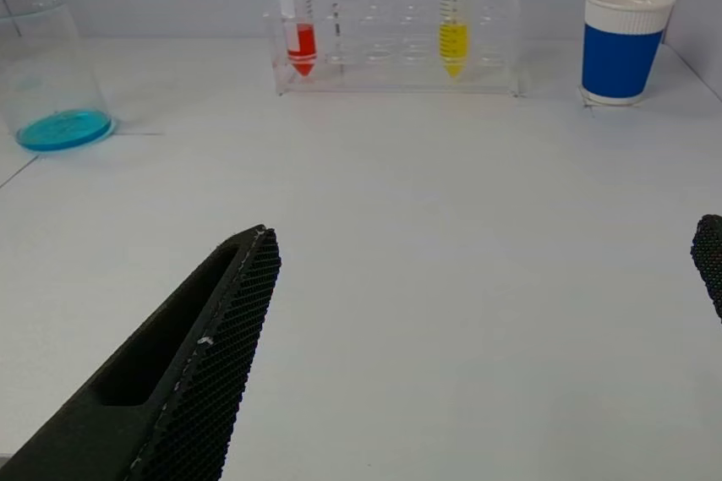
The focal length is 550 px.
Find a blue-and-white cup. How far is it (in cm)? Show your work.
Pixel: (629, 9)
Edges: (584, 43), (657, 46)
Size in the image = √((657 − 584)² + (46 − 43)²) = 73 px
True size ≈ 6.3 cm
Distance = focal length × true size ÷ size in the image = 550 × 6.3 ÷ 73 = 47.5 cm
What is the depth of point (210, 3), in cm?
65.7
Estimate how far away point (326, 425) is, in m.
0.247
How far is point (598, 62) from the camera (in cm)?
49.8
